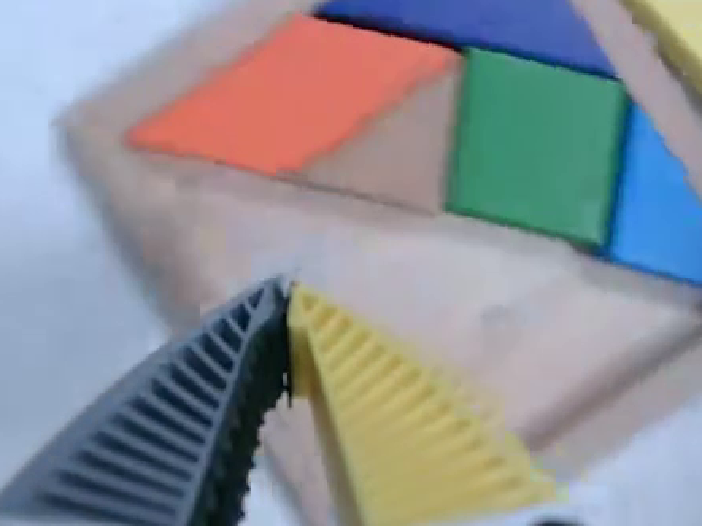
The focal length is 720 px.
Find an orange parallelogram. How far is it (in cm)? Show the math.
Pixel: (288, 96)
Edges: (259, 44), (329, 154)
Apparent span = √((329 − 259)² + (154 − 44)²) = 130 px
True span ≈ 2.8 cm
Distance = focal length × true span ÷ apparent span = 720 × 2.8 ÷ 130 = 15.5 cm
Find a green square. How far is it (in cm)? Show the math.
Pixel: (534, 146)
Edges: (455, 134), (622, 166)
Apparent span = √((622 − 455)² + (166 − 134)²) = 170 px
True span ≈ 3.7 cm
Distance = focal length × true span ÷ apparent span = 720 × 3.7 ÷ 170 = 15.7 cm
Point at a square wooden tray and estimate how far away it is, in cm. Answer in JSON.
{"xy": [486, 321], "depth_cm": 16.1}
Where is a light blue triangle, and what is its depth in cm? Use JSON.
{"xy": [669, 226], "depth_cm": 15.5}
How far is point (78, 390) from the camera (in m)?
0.161
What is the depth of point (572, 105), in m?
0.154
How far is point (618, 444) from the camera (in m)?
0.154
